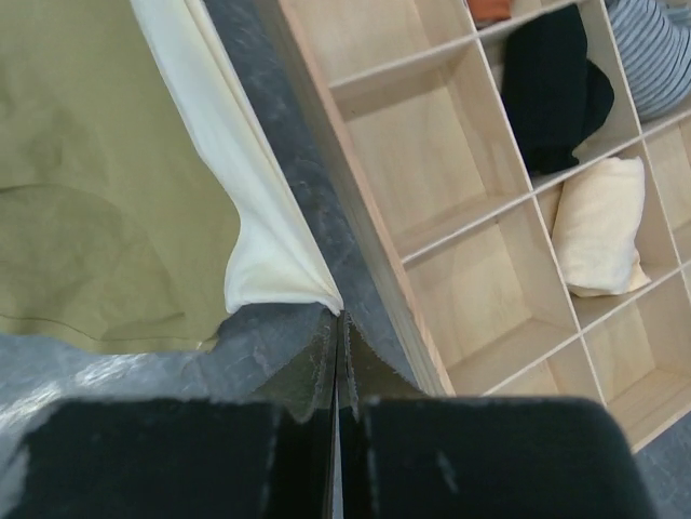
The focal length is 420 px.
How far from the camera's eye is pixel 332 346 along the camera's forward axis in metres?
0.107

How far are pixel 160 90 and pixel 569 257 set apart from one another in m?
0.301

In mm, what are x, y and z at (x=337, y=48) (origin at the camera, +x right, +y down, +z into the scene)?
(-4, -145, 288)

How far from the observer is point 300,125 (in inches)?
11.29

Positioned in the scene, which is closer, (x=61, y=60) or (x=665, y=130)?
(x=61, y=60)

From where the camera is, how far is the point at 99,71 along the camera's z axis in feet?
0.789

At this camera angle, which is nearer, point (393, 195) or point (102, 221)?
point (102, 221)

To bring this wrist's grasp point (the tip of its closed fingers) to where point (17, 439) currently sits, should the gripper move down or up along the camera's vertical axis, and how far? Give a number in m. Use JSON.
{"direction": "down", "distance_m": 0.084}

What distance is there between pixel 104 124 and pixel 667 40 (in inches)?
15.65

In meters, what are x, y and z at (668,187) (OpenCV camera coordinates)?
(0.300, -0.067, 0.385)

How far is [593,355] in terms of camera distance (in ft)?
1.208

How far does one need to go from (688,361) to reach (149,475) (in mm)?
462

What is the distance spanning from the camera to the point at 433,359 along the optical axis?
0.888ft

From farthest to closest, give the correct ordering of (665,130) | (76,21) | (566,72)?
(665,130), (566,72), (76,21)

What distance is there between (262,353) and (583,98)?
27.7 centimetres

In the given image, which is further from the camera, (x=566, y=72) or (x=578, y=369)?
(x=578, y=369)

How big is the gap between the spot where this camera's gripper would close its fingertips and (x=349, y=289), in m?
0.154

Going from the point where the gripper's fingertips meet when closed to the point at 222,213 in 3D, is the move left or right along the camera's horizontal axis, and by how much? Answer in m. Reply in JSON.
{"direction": "left", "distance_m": 0.073}

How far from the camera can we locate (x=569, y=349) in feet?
1.052

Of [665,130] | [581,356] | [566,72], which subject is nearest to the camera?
[566,72]

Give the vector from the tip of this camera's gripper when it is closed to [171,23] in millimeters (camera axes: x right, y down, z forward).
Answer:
(-73, -124, 34)

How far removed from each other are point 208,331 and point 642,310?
372 mm

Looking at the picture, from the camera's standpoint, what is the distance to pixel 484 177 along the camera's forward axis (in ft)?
1.057

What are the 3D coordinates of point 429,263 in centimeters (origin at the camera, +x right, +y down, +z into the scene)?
(6.4, 0.2, 31.6)

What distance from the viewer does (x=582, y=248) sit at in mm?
308

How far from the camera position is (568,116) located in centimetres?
28.0

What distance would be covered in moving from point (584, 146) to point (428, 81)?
0.132m
